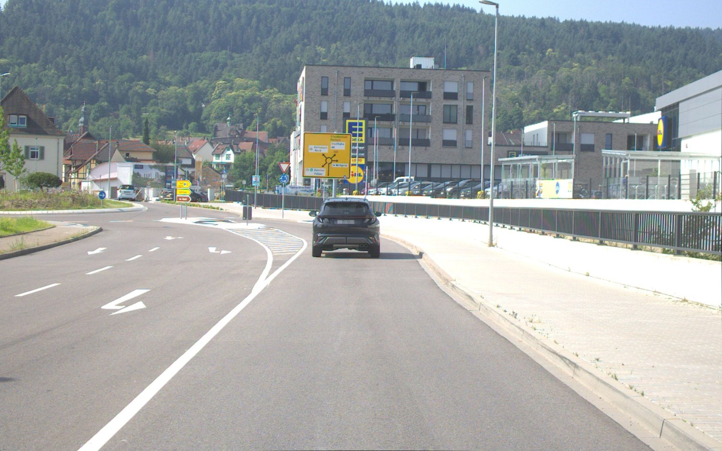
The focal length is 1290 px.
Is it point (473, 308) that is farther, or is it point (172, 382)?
point (473, 308)

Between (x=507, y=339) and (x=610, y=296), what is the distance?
5.50 meters

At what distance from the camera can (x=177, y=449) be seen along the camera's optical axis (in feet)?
26.5

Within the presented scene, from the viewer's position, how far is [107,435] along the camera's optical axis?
851cm

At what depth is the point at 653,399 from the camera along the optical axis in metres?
9.46

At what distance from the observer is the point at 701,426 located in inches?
329

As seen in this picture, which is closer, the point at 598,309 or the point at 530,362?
the point at 530,362

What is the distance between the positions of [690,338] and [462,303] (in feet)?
20.7

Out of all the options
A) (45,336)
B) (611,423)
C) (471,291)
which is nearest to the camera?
(611,423)

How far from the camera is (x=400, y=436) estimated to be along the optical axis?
852cm

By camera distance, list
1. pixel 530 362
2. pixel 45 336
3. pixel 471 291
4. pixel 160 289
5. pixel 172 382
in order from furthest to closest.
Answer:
pixel 160 289 > pixel 471 291 > pixel 45 336 > pixel 530 362 > pixel 172 382

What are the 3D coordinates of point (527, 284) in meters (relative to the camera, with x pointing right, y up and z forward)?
(3.01, -1.12, 22.90)

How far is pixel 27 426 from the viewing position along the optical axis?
8890mm

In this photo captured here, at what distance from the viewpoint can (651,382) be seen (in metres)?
10.4

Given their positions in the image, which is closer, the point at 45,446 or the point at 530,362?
the point at 45,446

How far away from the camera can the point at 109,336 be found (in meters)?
14.8

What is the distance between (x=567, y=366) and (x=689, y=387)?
83.3 inches

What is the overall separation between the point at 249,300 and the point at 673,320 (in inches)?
270

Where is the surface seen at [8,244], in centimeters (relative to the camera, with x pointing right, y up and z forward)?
(-1064, -71, 3911)

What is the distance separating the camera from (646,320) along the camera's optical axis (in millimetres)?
16055

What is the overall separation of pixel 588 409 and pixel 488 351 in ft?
11.9

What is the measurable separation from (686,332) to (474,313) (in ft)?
13.6

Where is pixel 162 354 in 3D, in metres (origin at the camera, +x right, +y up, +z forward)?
(-1.98, -1.34, 13.02)
